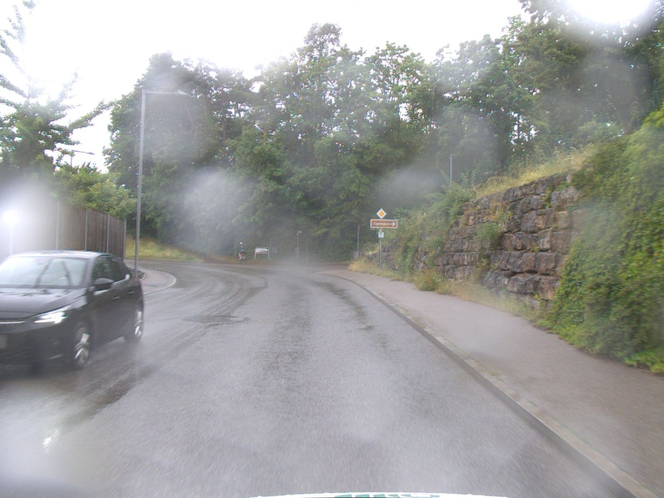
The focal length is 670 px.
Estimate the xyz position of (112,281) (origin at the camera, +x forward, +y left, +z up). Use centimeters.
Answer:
(991, 321, -45)

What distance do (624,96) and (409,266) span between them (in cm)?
1134

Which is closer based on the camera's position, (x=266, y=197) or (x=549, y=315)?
(x=549, y=315)

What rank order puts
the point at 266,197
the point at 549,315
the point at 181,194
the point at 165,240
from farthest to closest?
the point at 165,240, the point at 181,194, the point at 266,197, the point at 549,315

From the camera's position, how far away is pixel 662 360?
781 cm

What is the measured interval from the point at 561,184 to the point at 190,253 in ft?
186

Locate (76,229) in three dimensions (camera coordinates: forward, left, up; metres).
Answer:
(25.01, 9.39, 0.68)

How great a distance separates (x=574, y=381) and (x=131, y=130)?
243ft

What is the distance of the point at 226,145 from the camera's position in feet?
207

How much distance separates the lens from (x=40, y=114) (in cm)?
2413

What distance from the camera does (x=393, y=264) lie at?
35841 millimetres

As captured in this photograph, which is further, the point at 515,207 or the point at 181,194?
the point at 181,194

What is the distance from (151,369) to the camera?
8.64 m

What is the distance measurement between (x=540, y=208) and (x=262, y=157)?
44.6 metres

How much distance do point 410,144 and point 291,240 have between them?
12932mm

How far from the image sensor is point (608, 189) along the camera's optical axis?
11.2 meters

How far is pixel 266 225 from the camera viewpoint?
190 feet

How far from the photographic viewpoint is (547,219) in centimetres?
1521

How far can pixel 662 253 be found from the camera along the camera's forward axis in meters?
8.84

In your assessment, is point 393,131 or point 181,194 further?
point 181,194

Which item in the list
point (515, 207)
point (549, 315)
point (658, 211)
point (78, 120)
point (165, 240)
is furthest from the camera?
point (165, 240)

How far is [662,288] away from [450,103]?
44.6 meters

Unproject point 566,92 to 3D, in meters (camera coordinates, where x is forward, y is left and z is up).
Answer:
(25.35, -8.98, 5.72)
